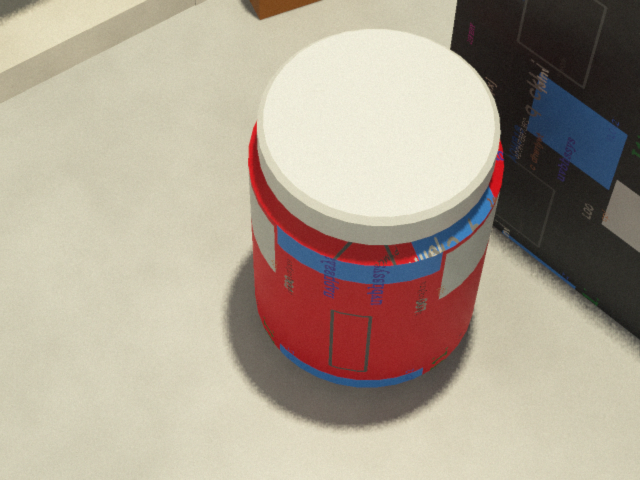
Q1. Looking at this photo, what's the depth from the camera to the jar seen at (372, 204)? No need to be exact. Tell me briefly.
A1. Around 42 centimetres.

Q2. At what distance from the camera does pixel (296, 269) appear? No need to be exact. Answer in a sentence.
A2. I'd estimate 45 centimetres.

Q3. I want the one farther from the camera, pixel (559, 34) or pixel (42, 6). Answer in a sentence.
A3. Pixel (42, 6) lies farther out.

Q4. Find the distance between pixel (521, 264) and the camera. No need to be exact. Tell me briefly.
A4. 54 centimetres, roughly.

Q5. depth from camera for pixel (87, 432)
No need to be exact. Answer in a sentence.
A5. Pixel (87, 432) sits about 50 centimetres away.

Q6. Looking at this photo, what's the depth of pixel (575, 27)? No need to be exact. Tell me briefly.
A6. Estimated at 43 centimetres.

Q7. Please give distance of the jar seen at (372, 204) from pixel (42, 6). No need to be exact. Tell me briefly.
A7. 23 centimetres or so.

